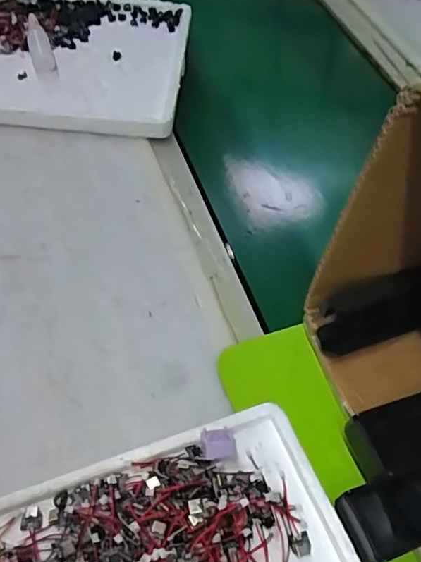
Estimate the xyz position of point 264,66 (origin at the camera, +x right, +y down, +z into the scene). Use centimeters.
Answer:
(13.0, -52.5, 133.9)

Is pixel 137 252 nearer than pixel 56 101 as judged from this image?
Yes

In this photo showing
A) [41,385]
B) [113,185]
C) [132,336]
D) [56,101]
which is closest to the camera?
[41,385]

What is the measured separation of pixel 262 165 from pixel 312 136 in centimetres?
19.6

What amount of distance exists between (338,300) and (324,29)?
3.326 ft

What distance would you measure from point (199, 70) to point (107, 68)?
81.2cm

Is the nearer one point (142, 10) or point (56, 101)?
point (56, 101)

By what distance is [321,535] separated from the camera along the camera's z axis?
308mm

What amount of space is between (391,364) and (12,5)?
0.621 m

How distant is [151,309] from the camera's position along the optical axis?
0.434 metres

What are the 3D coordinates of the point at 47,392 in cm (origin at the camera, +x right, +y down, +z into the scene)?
(-12.2, 8.4, 37.5)

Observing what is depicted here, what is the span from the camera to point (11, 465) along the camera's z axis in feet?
1.110

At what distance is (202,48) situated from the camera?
4.193 ft

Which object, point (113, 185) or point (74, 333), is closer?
point (74, 333)

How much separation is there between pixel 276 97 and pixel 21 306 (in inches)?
46.32

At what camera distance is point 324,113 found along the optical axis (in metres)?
1.463

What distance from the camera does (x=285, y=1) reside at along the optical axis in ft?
3.737

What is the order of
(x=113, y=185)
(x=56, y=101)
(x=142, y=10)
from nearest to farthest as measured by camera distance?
(x=113, y=185), (x=56, y=101), (x=142, y=10)

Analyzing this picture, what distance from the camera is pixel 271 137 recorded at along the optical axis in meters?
1.583

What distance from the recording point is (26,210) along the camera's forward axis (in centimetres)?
48.3

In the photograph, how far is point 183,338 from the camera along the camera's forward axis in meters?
0.414

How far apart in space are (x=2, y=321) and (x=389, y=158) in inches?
12.14

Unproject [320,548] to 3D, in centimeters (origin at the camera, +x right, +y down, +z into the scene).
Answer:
(6.8, 16.4, 30.5)
